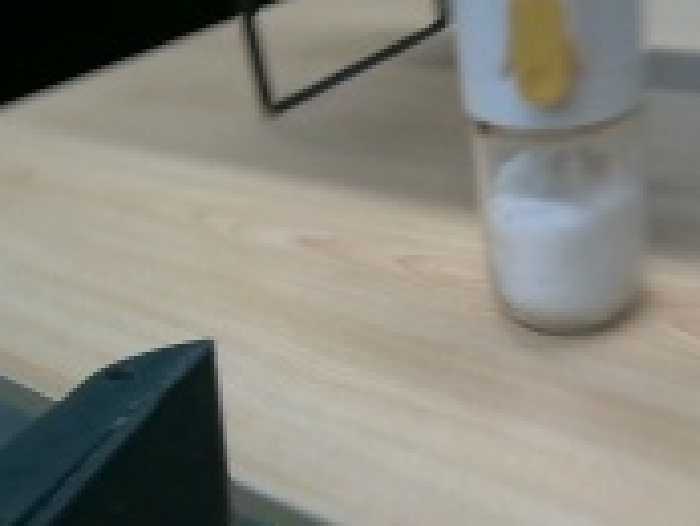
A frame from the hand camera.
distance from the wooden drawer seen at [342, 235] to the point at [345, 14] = not visible
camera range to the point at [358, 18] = 0.898 meters
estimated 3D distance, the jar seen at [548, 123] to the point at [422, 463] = 0.128 meters
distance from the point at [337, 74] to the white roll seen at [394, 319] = no white roll visible
